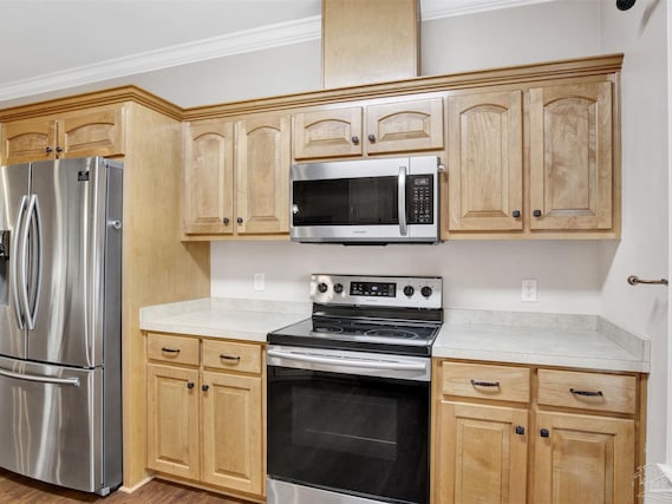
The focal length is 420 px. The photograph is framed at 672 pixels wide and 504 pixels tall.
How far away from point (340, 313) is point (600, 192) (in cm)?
141

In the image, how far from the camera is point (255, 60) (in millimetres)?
2812

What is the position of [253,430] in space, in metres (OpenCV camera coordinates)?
(-0.41, 0.87, 2.06)

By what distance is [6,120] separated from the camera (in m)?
2.51

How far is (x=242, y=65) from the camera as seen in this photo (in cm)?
284

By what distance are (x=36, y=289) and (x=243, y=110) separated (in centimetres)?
149

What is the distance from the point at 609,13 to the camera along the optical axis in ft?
6.66

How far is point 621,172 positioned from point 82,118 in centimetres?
270

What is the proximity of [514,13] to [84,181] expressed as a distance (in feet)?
7.99

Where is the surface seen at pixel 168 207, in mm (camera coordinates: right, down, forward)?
(-987, -263, 2447)

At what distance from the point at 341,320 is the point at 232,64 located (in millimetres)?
1894

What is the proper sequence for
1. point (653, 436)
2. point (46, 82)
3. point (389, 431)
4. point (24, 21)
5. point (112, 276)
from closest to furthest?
1. point (653, 436)
2. point (389, 431)
3. point (112, 276)
4. point (24, 21)
5. point (46, 82)

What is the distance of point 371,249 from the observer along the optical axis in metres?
2.50

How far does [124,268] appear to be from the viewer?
219 cm

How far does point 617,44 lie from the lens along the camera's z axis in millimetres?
1925

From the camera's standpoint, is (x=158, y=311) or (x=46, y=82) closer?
(x=158, y=311)

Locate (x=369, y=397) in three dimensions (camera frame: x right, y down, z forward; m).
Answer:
(0.14, 0.63, 1.84)

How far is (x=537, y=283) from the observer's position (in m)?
2.24

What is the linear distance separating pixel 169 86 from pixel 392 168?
196 centimetres

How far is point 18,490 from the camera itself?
2.21m

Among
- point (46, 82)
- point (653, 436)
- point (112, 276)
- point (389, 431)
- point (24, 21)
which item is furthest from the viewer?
point (46, 82)

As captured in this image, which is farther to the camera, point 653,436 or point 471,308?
point 471,308

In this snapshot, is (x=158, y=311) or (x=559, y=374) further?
(x=158, y=311)
